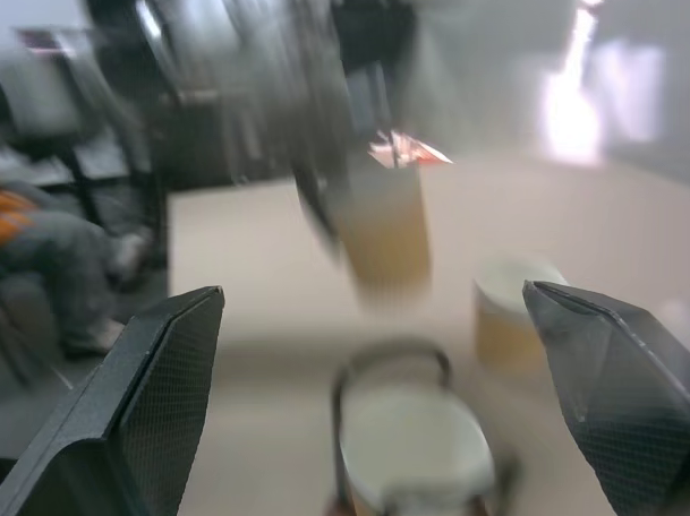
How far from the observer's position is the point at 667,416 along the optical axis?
0.208 ft

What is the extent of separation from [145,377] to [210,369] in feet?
0.10

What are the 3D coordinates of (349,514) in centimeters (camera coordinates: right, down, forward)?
(0.3, 15.3, 26.4)

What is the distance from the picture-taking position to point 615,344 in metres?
0.07

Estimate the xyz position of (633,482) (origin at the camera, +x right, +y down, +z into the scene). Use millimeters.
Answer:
(45, 35, 70)

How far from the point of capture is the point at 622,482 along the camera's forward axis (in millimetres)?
72

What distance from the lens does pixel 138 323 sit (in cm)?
7.4

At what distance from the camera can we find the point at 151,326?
0.240ft

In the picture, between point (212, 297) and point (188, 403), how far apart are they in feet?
0.08

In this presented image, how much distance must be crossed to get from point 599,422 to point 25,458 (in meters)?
0.09

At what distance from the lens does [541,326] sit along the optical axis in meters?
0.10

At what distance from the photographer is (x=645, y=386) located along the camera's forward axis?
0.221 ft

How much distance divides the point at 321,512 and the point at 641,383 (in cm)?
25.9

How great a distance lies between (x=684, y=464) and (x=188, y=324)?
0.258 feet

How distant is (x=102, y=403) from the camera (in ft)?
0.20

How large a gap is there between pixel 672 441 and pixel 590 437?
0.02m

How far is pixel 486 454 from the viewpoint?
21.7cm

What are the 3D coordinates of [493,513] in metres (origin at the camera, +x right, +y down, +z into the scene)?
(0.087, 0.150, 0.261)
